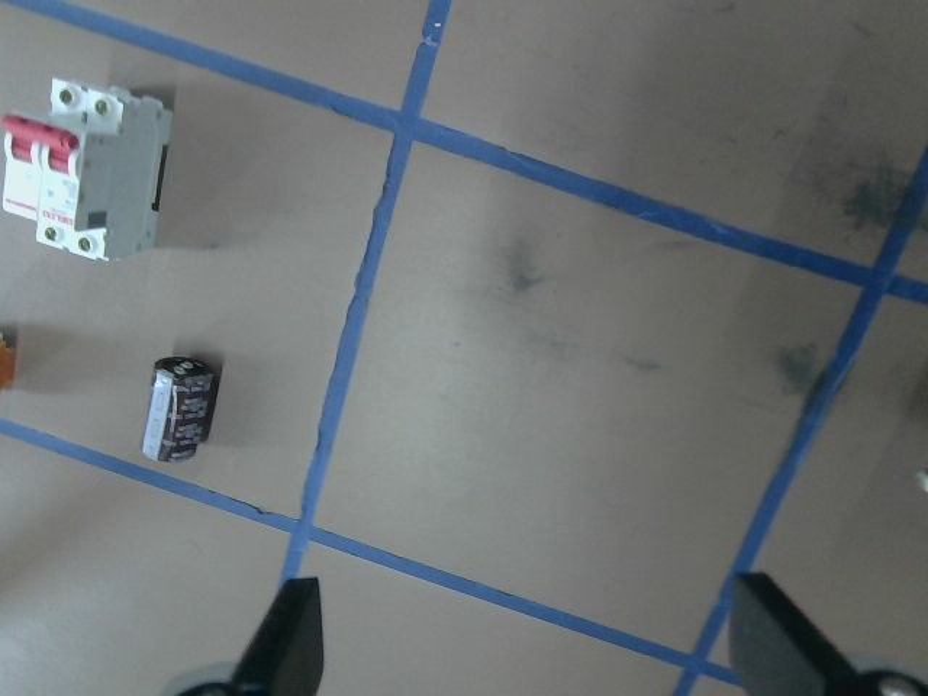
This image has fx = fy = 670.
Input: Would the hand remain short of the white circuit breaker following a 330 mm forward move along its axis?
Output: no
Input: How far off is the capacitor at column 184, row 383 from the hand's fingertips in millimetres?
Output: about 256 mm
Input: Where does the white circuit breaker sit, left or right, with respect to the gripper?
Output: left
Input: In the gripper frame, what's the up/down move from the current aim to the white circuit breaker in millimetres?
Output: 125 mm up
